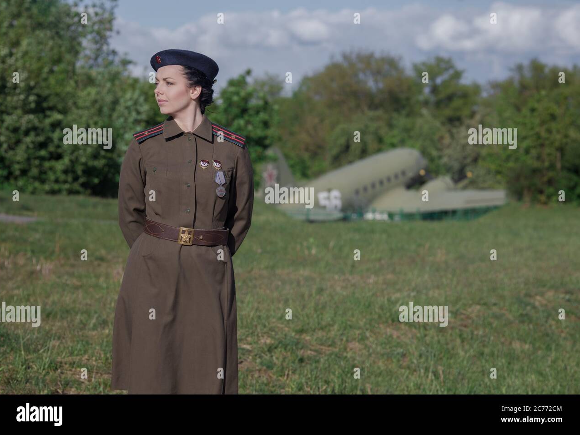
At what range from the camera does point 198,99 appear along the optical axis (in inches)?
176

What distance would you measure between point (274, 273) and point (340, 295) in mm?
2671

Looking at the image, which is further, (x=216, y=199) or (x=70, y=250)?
(x=70, y=250)

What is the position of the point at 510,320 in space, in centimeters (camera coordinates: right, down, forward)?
(387, 181, 1114)

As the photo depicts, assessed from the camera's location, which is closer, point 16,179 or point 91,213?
point 91,213

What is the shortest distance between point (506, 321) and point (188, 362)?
810cm

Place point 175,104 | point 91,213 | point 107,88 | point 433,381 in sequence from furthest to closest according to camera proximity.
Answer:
point 107,88 > point 91,213 > point 433,381 > point 175,104

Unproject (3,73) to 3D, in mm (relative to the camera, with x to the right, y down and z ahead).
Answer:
(-15426, -7725, 34108)

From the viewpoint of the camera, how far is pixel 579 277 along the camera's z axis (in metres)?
15.0

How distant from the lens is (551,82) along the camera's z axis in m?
73.0

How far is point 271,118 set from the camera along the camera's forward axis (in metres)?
46.0

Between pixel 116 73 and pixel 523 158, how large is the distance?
1331 inches

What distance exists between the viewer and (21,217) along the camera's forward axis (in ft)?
68.1

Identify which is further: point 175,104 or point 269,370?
point 269,370

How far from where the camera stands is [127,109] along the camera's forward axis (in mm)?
44206

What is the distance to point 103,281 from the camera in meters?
12.2

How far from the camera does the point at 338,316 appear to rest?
1031cm

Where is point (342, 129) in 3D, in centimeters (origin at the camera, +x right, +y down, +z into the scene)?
(586, -981, 7101)

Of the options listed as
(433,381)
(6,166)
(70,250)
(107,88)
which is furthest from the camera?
(107,88)

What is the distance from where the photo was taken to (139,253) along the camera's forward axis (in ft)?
14.6

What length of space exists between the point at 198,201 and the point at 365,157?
67.1 m

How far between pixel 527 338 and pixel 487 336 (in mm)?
652

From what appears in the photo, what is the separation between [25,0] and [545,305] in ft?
201
